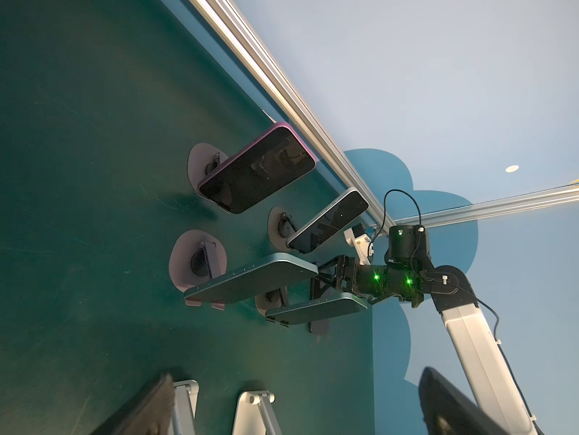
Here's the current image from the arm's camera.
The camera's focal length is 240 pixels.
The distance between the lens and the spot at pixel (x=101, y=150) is 0.266 m.
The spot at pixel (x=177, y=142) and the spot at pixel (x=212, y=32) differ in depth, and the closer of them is the spot at pixel (x=177, y=142).
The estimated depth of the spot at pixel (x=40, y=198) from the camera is 0.222 m.
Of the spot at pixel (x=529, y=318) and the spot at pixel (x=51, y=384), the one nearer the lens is the spot at pixel (x=51, y=384).
